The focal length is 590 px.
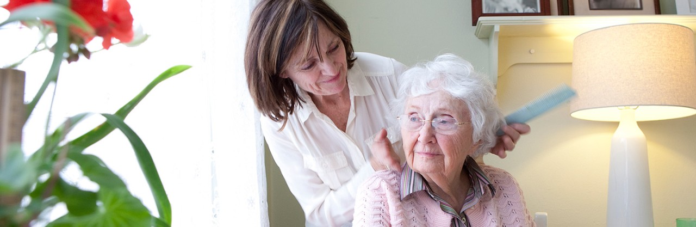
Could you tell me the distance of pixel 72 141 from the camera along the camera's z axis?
507 mm

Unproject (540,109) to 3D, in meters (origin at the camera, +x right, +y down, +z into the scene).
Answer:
(0.47, -0.01, 1.46)

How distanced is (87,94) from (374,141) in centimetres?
79

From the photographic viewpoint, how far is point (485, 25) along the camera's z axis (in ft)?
7.05

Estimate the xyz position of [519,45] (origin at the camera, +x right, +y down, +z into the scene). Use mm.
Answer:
(660, -259, 2283)

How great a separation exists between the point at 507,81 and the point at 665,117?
0.57m

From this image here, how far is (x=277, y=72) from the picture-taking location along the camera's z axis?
1.52 m

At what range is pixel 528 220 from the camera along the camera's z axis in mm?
1533

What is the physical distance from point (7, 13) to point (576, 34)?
1.99 meters

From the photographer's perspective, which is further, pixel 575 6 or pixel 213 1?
pixel 575 6

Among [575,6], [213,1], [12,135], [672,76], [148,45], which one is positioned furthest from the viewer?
[575,6]

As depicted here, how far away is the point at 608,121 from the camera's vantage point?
2.23 meters

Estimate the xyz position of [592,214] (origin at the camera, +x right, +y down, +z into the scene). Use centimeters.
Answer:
(96, 40, 233)

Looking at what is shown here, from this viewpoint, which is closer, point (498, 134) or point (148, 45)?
point (148, 45)

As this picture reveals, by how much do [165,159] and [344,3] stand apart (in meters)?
1.37

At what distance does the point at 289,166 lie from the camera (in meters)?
1.74

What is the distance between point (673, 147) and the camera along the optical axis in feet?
7.59

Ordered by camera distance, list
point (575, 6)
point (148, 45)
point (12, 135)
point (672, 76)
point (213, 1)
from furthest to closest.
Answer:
1. point (575, 6)
2. point (672, 76)
3. point (213, 1)
4. point (148, 45)
5. point (12, 135)

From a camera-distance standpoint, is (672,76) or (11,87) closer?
(11,87)

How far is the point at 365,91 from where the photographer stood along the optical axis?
5.52ft

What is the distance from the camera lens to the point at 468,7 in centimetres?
234

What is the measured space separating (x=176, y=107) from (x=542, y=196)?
1.62 metres

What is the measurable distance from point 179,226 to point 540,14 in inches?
63.3
